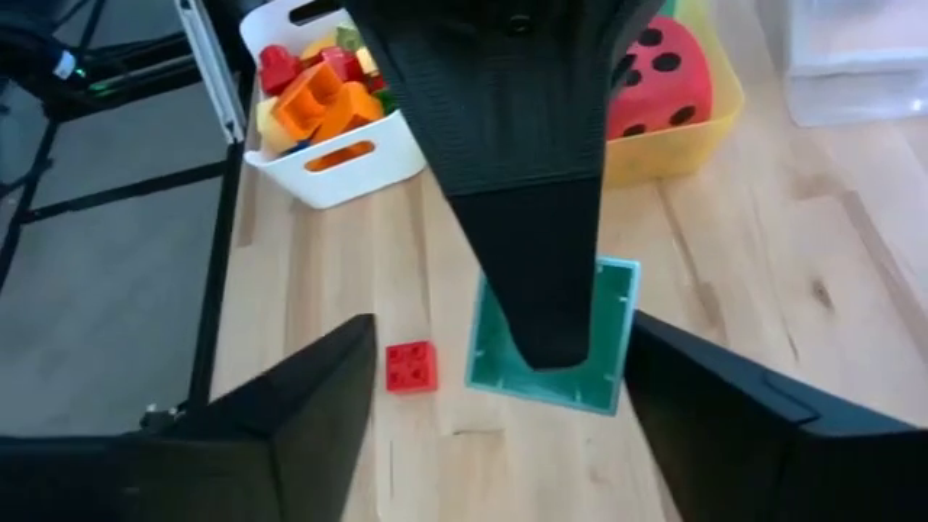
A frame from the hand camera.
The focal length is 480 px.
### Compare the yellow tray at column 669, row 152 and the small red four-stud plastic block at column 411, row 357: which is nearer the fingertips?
The small red four-stud plastic block.

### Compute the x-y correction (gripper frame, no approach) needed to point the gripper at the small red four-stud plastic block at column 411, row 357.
1.8 inches left, 4.9 inches down.

